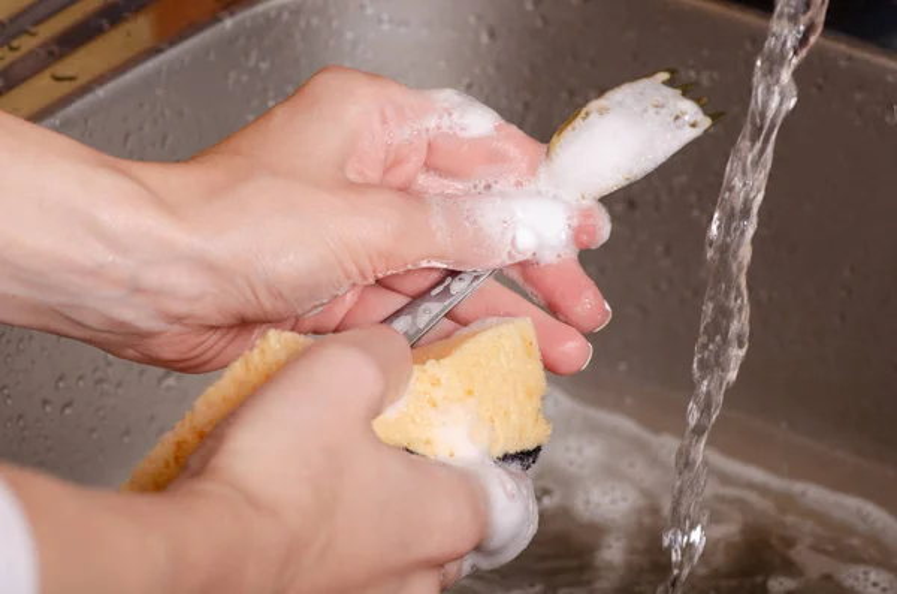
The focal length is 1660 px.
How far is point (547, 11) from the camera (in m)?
0.539
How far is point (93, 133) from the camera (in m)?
0.514
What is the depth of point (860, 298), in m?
0.524
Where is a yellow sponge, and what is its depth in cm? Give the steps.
Location: (422, 421)
Endpoints: (138, 466), (544, 382)
Apparent size = √((544 - 138)² + (466 - 382)²) = 415 px
Physical size ≈ 9.5 cm
Depth = focal length · physical size / apparent size = 1660 · 9.5 / 415 = 38.0 cm
